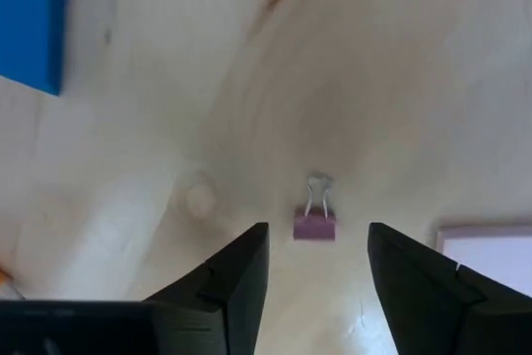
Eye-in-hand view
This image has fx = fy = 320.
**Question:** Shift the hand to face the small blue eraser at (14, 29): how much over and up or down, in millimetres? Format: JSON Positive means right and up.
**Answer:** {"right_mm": -79, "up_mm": 64}

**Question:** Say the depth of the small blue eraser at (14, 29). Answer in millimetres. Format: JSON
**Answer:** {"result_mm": 82}

